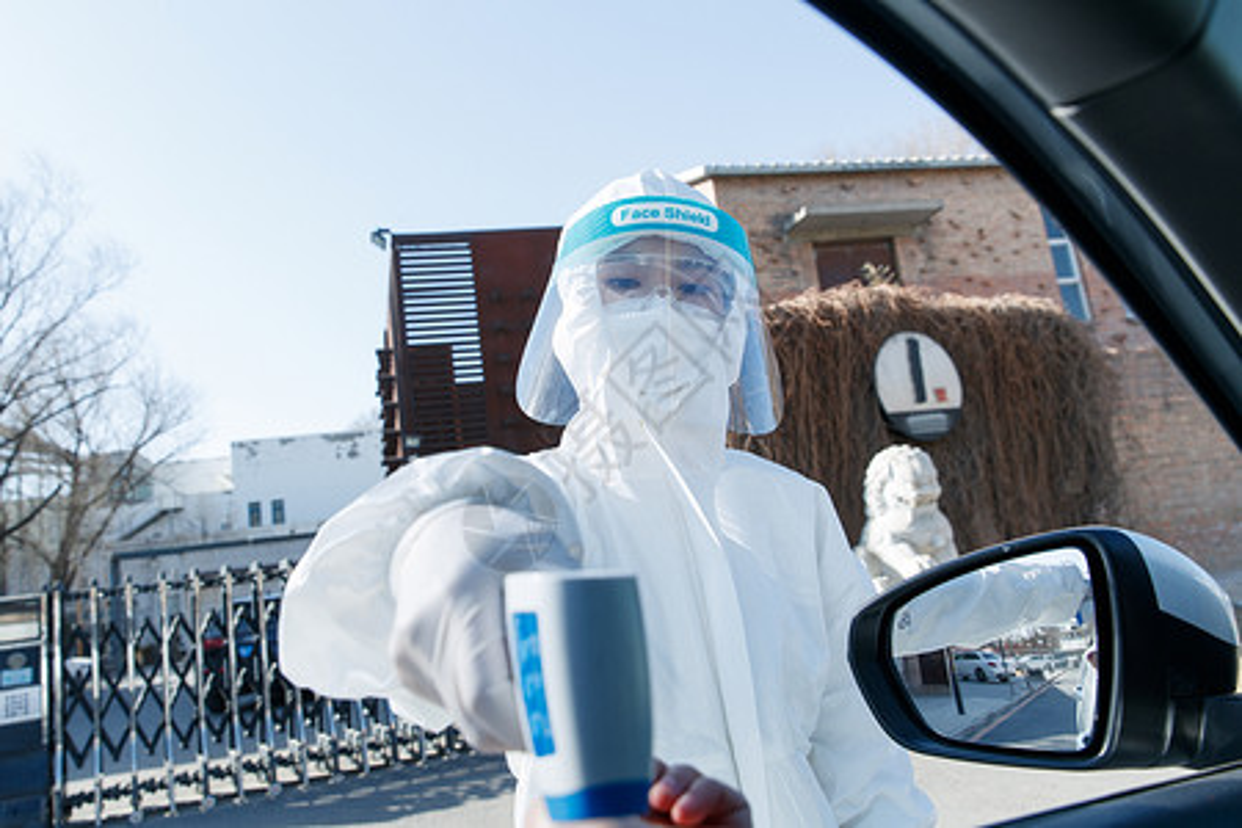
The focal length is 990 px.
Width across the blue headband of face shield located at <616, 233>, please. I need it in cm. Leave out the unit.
25.6
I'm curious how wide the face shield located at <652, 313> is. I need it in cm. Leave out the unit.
30.2
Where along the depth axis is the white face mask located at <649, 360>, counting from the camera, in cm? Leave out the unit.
108.0
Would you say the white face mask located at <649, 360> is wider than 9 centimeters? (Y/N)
Y
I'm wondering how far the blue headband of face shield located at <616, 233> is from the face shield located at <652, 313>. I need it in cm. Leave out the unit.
10.8
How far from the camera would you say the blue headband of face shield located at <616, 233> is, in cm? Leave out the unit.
113.2
